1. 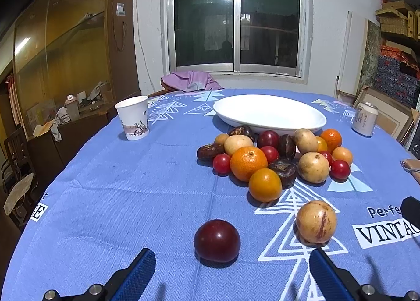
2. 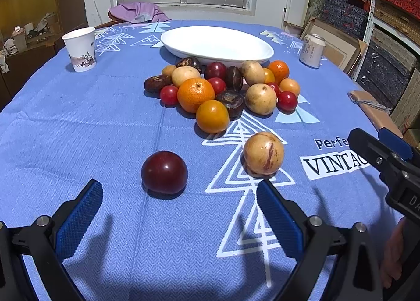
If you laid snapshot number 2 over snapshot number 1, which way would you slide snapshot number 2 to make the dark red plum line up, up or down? Down
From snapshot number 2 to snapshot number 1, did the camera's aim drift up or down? Up
